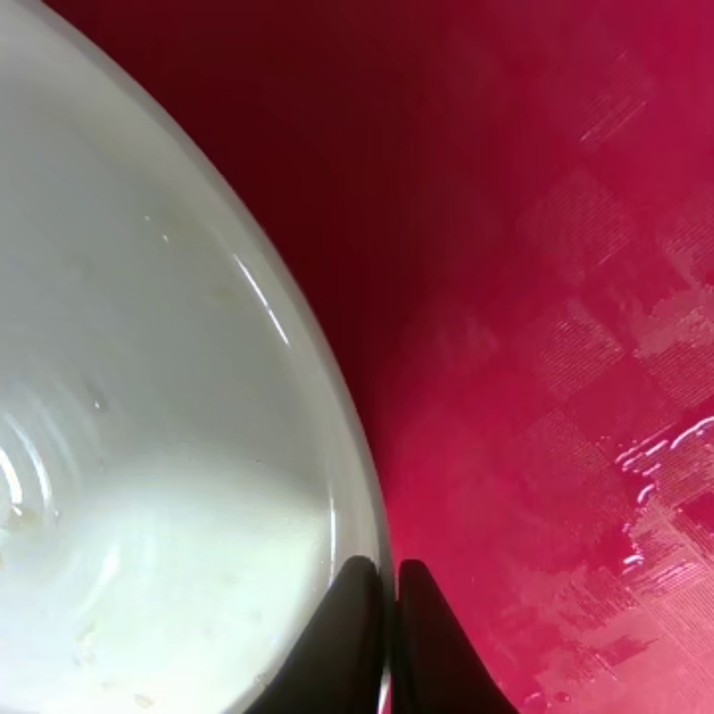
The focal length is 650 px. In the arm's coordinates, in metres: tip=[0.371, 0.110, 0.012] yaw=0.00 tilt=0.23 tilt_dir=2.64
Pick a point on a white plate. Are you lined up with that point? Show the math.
White plate: at (96, 387)
Going straight down, the gripper lands at: (402, 524)
Gap right in the image ≈ -0.049 m
Gap up in the image ≈ 0.025 m
Image right, in the arm's axes = (cos(yaw), sin(yaw)) = (cos(0.00), sin(0.00)) = (1.000, 0.000)
Image up, in the arm's axes = (-sin(yaw), cos(yaw)) = (0.000, 1.000)
Move = gap right · image right + gap up · image up = -0.049 · (1.000, 0.000) + 0.025 · (0.000, 1.000) = (-0.049, 0.025) m
Target = tip + move = (0.371, 0.110) + (-0.049, 0.025) = (0.322, 0.135) m
Length of the move = √((-0.049)² + 0.025²) = 0.055 m
Lined up (within 0.02 m)? 0.055 ≥ 0.02, so no
